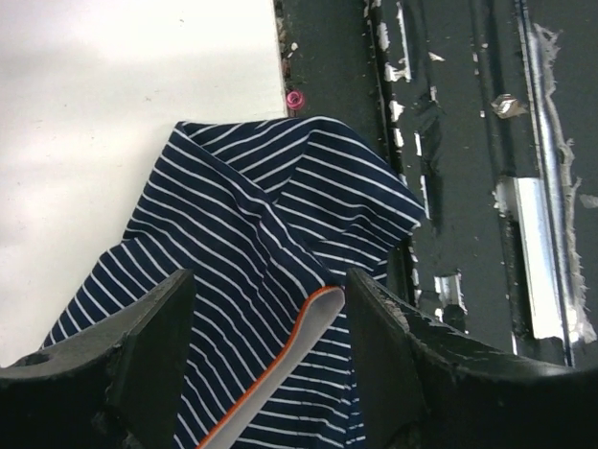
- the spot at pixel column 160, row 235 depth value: 18.3 cm.
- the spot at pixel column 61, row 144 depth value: 19.6 cm.
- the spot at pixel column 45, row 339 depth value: 19.1 cm.
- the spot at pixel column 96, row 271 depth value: 18.4 cm.
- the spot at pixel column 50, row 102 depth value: 19.6 cm.
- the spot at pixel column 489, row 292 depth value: 18.5 cm.
